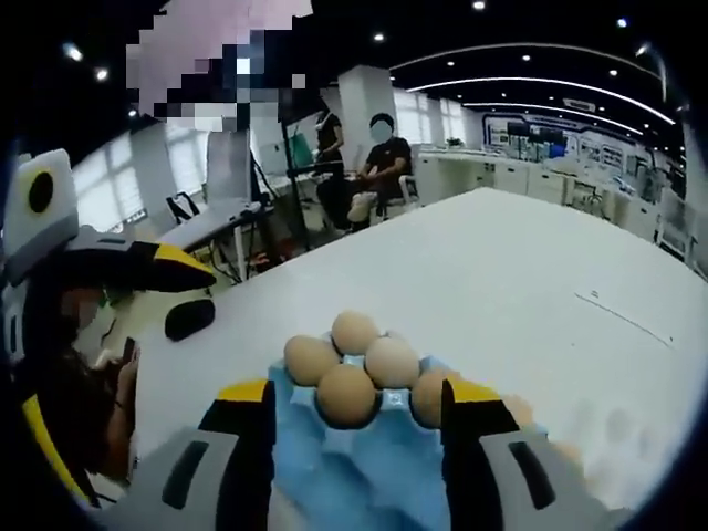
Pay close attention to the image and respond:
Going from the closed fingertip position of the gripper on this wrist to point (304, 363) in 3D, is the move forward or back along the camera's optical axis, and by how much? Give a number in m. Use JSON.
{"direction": "forward", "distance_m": 0.042}

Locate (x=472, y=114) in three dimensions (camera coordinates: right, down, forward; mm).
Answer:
(3459, -4815, 5183)

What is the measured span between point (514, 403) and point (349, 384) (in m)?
0.110

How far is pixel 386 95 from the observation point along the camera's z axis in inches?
132.13

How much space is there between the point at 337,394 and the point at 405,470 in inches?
2.68

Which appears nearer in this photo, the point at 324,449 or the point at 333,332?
the point at 324,449

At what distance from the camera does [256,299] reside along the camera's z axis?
0.349 metres

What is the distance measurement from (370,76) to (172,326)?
178.41 inches

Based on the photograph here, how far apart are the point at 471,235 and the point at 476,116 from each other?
751.2 cm

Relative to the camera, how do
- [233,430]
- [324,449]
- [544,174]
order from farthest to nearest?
[544,174], [324,449], [233,430]

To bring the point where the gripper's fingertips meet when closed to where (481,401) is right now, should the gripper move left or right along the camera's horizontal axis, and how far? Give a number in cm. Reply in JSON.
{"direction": "right", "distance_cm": 4.0}

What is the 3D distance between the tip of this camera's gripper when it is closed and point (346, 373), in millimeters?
30

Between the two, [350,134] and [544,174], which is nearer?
[544,174]

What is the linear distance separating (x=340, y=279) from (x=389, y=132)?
190.6 centimetres

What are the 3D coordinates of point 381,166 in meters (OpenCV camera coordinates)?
(0.206, -0.963, 1.924)

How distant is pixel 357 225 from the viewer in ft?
5.173

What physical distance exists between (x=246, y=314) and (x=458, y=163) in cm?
339.1

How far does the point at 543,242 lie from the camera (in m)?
0.377

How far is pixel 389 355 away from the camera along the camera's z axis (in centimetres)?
16.5

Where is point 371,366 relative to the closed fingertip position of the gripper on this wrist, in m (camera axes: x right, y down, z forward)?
(-0.001, 0.014, 0.039)

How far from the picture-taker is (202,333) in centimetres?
28.5

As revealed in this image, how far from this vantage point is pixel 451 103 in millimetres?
4900

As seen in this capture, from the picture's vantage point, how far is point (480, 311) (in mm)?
255

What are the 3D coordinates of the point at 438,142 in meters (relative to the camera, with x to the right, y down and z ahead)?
(2.164, -3.551, 5.288)

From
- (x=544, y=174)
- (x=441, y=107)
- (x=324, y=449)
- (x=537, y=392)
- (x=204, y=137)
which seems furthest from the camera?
(x=441, y=107)

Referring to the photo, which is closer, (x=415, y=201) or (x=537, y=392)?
(x=537, y=392)

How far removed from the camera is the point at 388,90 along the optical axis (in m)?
3.333
